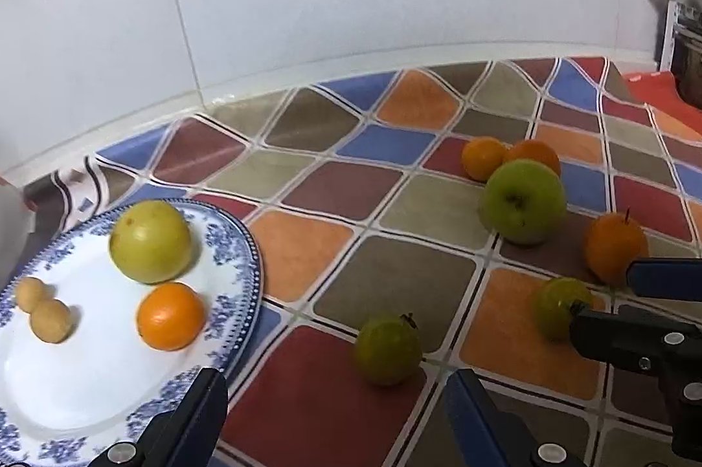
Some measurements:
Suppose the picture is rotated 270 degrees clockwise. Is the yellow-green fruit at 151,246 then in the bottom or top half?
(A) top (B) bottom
B
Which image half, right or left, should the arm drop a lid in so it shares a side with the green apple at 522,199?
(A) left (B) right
B
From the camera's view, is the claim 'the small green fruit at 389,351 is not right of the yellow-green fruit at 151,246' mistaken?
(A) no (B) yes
B
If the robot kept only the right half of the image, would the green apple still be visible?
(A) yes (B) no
A
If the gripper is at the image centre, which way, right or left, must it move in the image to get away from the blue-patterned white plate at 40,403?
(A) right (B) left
A
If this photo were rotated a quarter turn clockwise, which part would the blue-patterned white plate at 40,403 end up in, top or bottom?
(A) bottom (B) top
B
